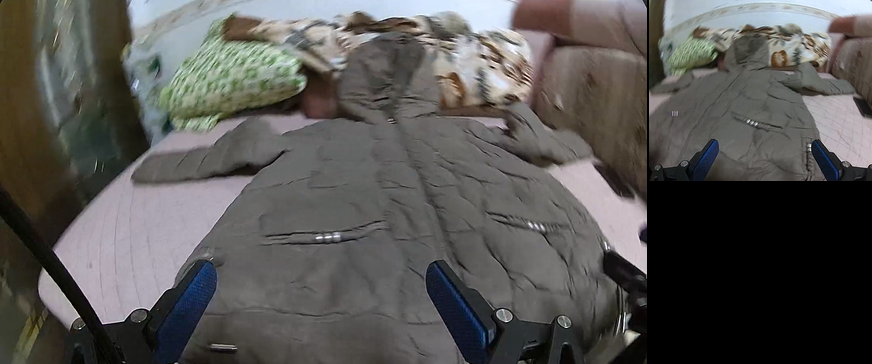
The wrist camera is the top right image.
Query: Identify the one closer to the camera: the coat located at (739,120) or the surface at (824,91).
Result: coat located at (739,120)
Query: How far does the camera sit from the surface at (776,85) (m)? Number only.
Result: 0.423
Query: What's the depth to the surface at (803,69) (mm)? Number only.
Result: 423
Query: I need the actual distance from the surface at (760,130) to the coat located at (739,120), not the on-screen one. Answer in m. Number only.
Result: 0.054
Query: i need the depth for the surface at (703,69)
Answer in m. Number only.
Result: 0.808
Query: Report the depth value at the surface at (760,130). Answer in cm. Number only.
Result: 21.0
